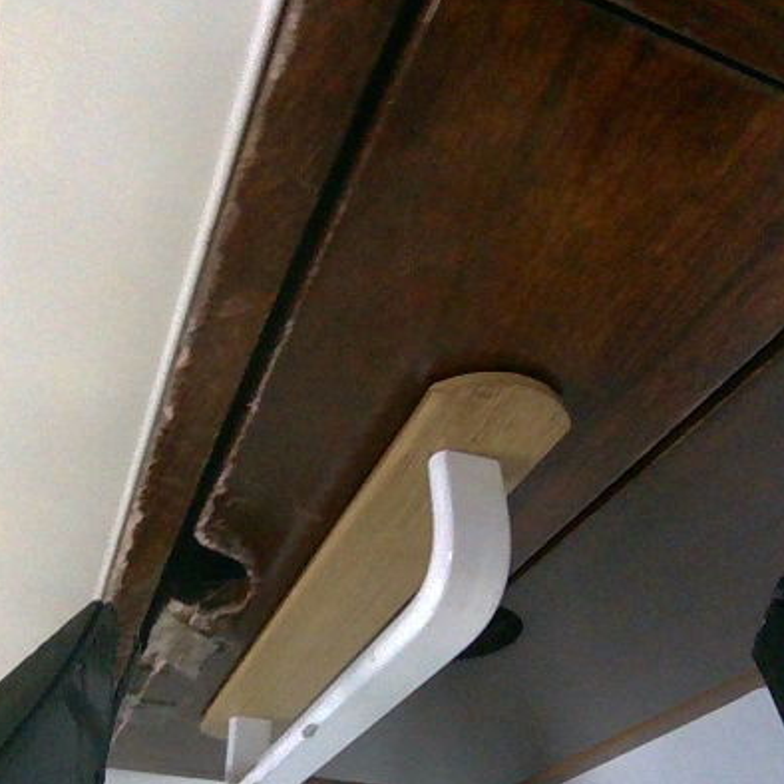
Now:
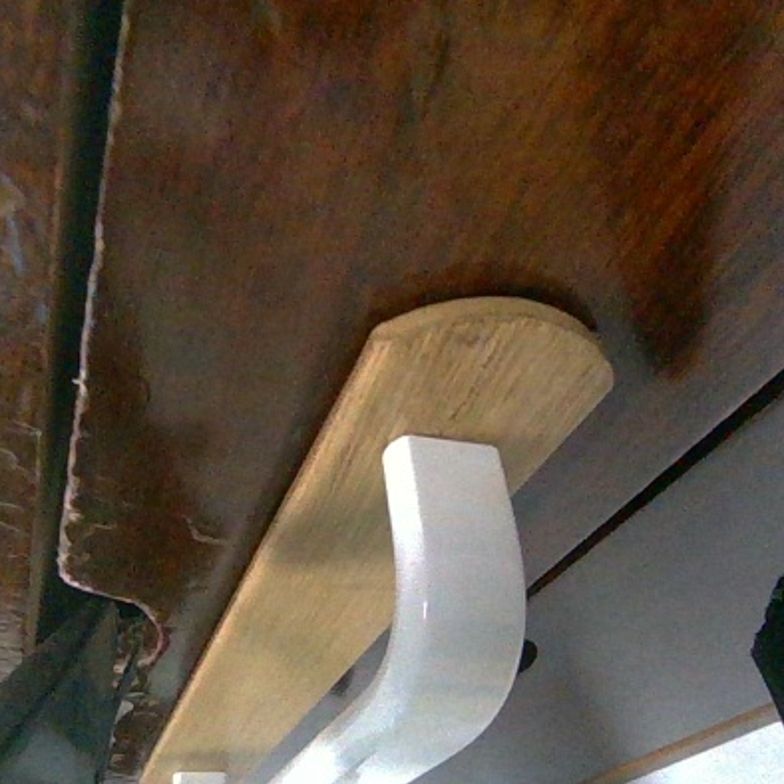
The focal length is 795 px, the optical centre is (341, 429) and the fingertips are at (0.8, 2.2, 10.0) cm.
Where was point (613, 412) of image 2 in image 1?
[571, 447]
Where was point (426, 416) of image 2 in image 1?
[457, 439]
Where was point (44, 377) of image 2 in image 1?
[231, 400]
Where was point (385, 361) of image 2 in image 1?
[436, 404]
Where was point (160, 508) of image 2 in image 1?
[278, 489]
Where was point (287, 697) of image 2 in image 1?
[335, 646]
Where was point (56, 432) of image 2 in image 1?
[225, 435]
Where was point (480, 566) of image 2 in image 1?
[485, 529]
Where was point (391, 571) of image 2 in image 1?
[428, 535]
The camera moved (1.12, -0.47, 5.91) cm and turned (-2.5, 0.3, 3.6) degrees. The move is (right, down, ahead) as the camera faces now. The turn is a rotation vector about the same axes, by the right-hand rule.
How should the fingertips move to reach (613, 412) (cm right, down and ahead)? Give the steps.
Match in image 1: (571, 447)
Lens distortion: small
With the camera's turn undone = (571, 447) rotated by (2.5, -0.3, -3.6) degrees = (566, 398)
Parallax in x = 566 - 613 = -47 px
Pixels from centre = 566 - 341 = 225 px
Depth = (focal length * move right - pixels from centre * move ahead) / parallax = (795 * 1.12 - 225 * 5.91) / (-47) = (890.4 - 1329.75) / (-47) = -439.35 / (-47) = 9.3 cm
Right of the camera = (x - centre x) * depth / focal length = (613 - 341) * 9.3 / 795 = 3.2 cm
Down from the camera = (y - centre y) * depth / focal length = (412 - 429) * 9.3 / 795 = -0.2 cm
Offset = (right, down, depth) - fingertips = (3.2, -0.2, 9.3) - (0.8, 2.2, 10.0) = (2.4, -2.4, -0.7) cm
Between the fingers? no
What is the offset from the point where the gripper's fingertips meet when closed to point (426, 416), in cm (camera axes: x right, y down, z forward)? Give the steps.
Match in image 1: (457, 439)
Lens distortion: small
With the camera's turn undone = (457, 439) rotated by (2.5, -0.3, -3.6) degrees = (452, 397)
Parallax in x = 452 - 426 = 26 px
Pixels from centre = 452 - 341 = 111 px
Depth = (focal length * move right - pixels from centre * move ahead) / parallax = (795 * 1.12 - 111 * 5.91) / 26 = (890.4 - 656.01) / 26 = 234.39 / 26 = 9.0 cm
Right of the camera = (x - centre x) * depth / focal length = (426 - 341) * 9.0 / 795 = 1.0 cm
Down from the camera = (y - centre y) * depth / focal length = (416 - 429) * 9.0 / 795 = -0.1 cm
Offset = (right, down, depth) - fingertips = (1.0, -0.1, 9.0) - (0.8, 2.2, 10.0) = (0.2, -2.3, -1.0) cm
Between the fingers? no
